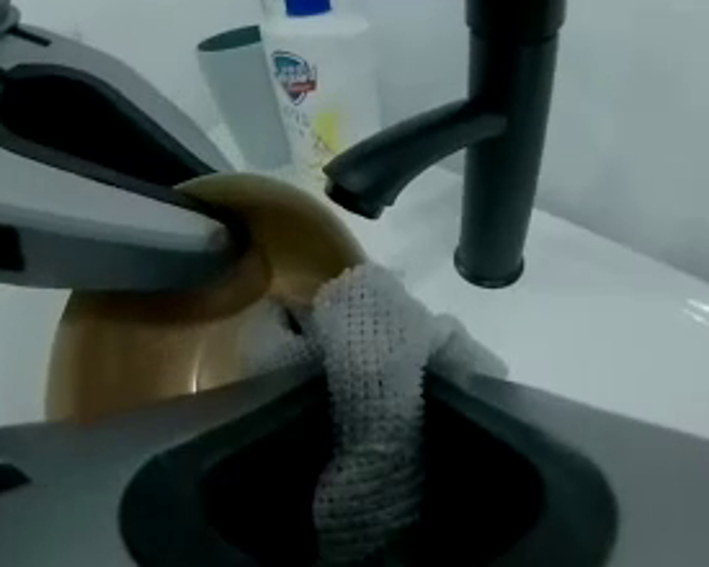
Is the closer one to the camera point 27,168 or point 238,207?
point 27,168

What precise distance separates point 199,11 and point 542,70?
1.428 ft

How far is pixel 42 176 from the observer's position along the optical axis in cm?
8.1

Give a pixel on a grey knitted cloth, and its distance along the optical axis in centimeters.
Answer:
[380, 349], 9.3 centimeters

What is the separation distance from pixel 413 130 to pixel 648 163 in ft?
0.588

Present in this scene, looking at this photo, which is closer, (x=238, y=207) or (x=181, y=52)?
(x=238, y=207)

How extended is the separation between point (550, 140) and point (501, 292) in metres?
0.119

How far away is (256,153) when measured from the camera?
34.6 centimetres

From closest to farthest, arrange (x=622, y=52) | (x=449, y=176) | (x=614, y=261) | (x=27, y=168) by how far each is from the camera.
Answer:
(x=27, y=168) → (x=622, y=52) → (x=614, y=261) → (x=449, y=176)

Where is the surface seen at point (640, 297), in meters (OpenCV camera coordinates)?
(0.173, 0.019, 0.209)

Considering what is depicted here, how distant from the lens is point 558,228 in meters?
0.255

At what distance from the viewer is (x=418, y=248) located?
0.881 ft

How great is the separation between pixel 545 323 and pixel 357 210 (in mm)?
147

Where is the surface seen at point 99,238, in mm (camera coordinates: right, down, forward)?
(-62, -8, 87)

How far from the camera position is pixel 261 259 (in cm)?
13.3

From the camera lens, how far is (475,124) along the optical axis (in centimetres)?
14.3

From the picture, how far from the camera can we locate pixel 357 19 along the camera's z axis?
205 millimetres

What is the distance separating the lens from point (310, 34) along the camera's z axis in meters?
0.204
